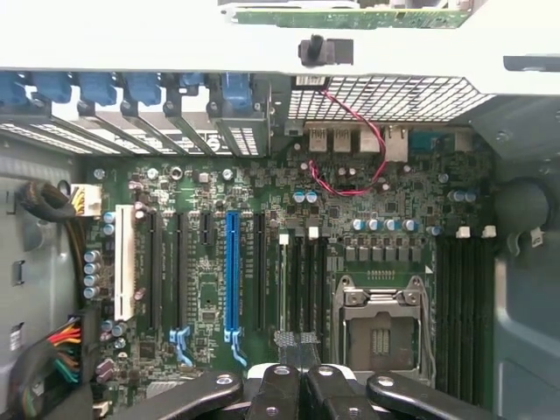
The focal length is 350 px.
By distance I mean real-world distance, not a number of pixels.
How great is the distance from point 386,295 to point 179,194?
0.181 meters

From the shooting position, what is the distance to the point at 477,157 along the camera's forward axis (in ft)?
0.913

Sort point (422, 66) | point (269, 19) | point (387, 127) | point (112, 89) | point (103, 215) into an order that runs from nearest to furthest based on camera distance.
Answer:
1. point (422, 66)
2. point (112, 89)
3. point (269, 19)
4. point (387, 127)
5. point (103, 215)

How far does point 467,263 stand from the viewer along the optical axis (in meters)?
0.274

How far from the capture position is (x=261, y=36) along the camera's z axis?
122mm

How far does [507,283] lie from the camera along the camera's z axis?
26.8cm

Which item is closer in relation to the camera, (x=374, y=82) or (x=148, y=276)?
(x=374, y=82)

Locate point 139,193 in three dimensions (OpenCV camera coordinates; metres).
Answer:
(-0.110, -0.016, 0.271)

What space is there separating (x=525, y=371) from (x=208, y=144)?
0.902 ft

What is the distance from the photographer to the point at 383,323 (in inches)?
10.68

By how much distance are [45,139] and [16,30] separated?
10.4 cm

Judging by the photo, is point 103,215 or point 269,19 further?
point 103,215

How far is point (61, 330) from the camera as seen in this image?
0.235 meters

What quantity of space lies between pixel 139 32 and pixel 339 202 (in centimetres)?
19.1

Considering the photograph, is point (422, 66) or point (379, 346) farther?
point (379, 346)

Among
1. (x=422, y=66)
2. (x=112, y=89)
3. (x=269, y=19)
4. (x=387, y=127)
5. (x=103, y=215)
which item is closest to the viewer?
(x=422, y=66)

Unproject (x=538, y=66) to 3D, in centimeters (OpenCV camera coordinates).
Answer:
(10.8, -6.2, 14.3)

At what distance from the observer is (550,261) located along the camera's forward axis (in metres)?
0.225

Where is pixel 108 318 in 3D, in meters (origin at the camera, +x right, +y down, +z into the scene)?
(-0.134, 0.082, 0.268)

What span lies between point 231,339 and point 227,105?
17.7cm

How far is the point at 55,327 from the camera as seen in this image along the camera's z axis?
0.246 meters

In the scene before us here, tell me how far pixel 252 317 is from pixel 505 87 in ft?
0.721

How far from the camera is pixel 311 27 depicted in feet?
0.750
